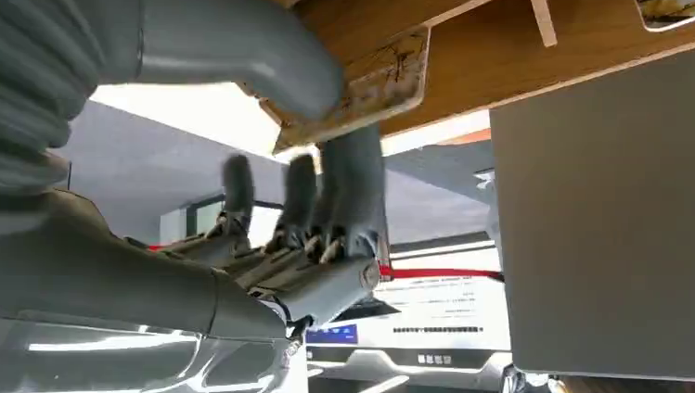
point 386,107–the card at 367,83 distance ... 1.7 cm
